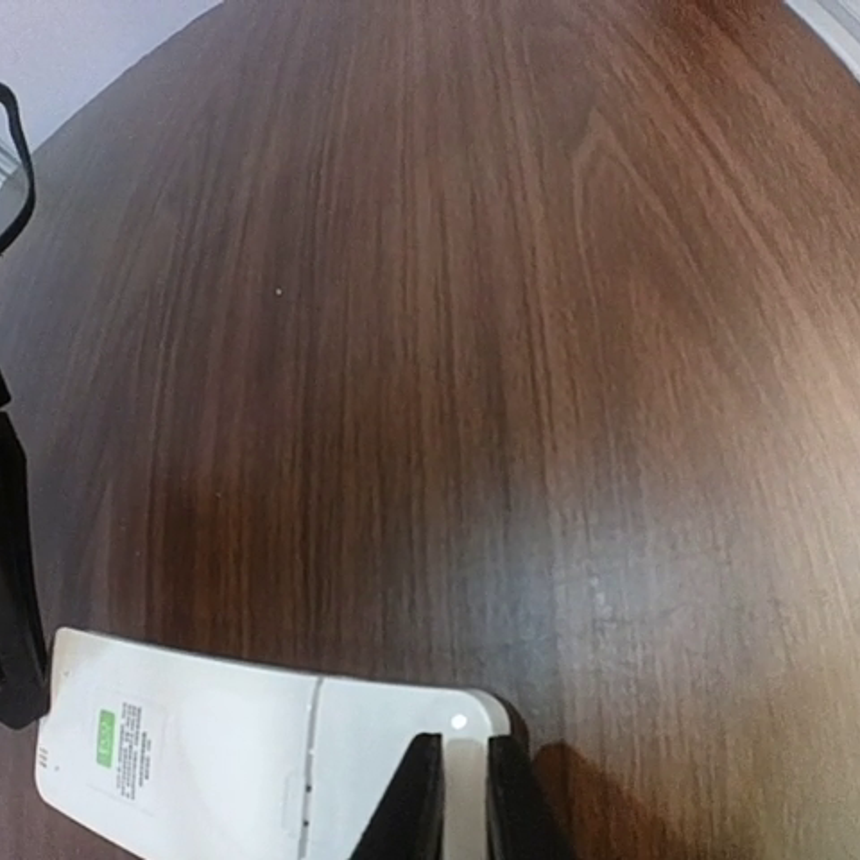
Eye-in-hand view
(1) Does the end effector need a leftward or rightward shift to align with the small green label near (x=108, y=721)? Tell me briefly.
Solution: My answer: left.
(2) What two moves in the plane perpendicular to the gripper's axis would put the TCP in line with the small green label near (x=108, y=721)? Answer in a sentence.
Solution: The gripper should go 91 mm to the left and 29 mm down.
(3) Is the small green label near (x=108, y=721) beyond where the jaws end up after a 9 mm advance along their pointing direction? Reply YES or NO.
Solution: YES
